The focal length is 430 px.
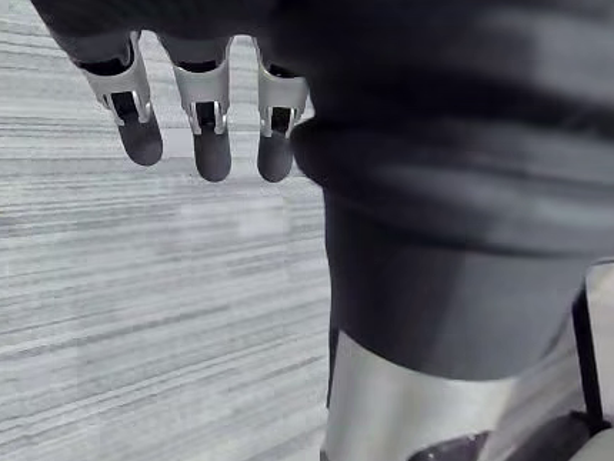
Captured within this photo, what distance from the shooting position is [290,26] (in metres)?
0.067

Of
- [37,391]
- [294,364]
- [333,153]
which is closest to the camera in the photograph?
[333,153]

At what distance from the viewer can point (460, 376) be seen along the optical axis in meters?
0.078

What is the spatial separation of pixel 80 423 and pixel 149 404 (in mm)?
82

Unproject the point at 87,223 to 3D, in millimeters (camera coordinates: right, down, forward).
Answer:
(-274, -8, 532)

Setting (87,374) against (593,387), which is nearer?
(87,374)

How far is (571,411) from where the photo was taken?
1.333 m

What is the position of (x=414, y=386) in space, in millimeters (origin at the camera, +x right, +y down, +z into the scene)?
(19, 28, 79)

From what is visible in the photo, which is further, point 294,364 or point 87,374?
point 294,364

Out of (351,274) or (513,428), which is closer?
(351,274)

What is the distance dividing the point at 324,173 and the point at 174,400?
1.953ft

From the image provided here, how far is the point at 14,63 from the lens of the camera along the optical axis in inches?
19.58

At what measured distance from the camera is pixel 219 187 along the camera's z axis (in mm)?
654

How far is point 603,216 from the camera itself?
0.068m

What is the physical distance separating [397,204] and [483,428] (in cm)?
5.2

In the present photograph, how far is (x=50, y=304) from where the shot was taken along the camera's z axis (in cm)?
49.9

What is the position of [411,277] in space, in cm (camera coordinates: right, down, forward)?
(1.7, 0.8, 7.2)

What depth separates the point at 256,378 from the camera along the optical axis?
668 mm

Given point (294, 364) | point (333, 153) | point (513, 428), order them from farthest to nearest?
point (513, 428), point (294, 364), point (333, 153)

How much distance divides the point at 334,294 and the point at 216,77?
9.0cm

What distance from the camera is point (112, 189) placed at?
1.817 feet

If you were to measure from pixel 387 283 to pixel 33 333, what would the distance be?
53.7 cm

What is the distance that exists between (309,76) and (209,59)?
7.0cm
